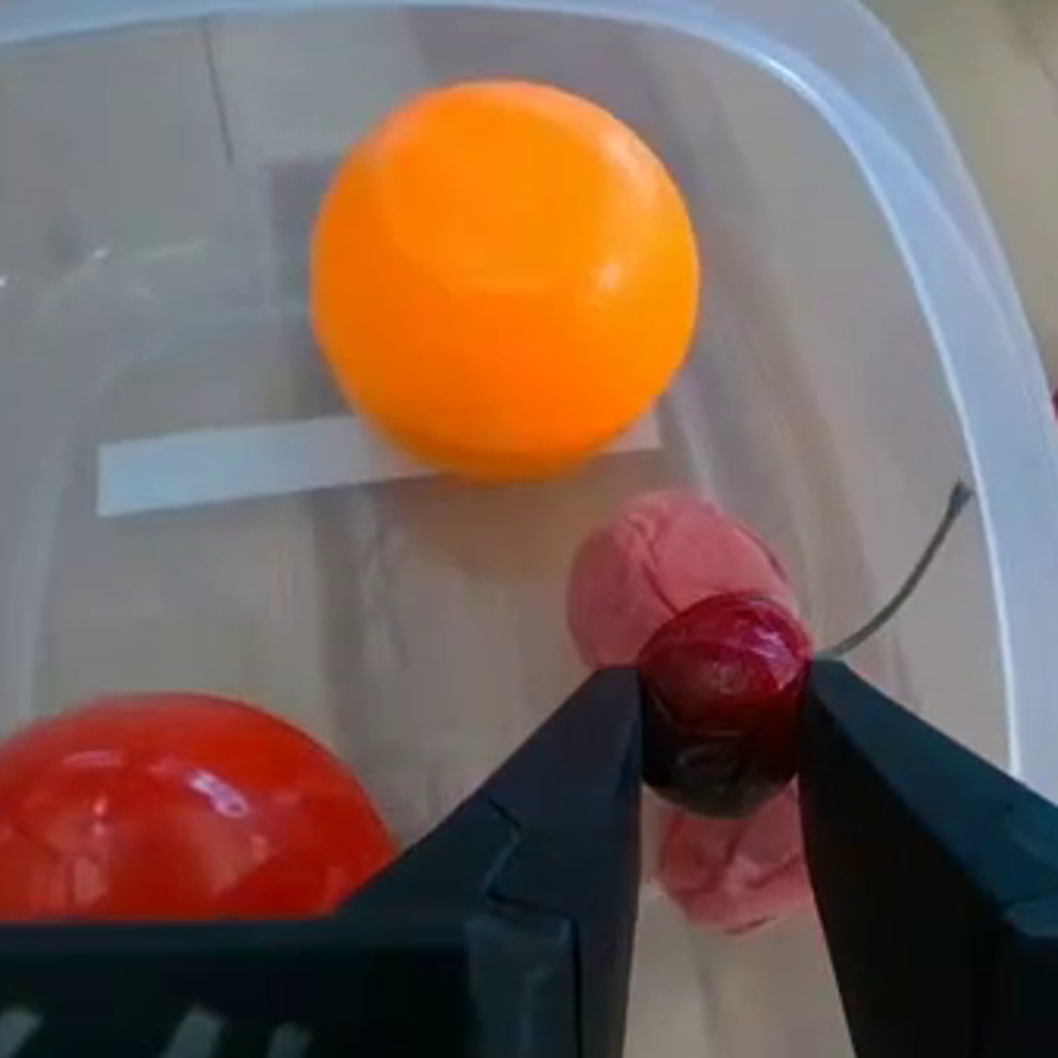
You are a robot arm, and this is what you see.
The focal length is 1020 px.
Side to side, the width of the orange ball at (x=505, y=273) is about 51mm.
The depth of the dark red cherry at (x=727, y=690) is 97mm.
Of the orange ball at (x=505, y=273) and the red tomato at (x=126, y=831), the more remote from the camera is the orange ball.
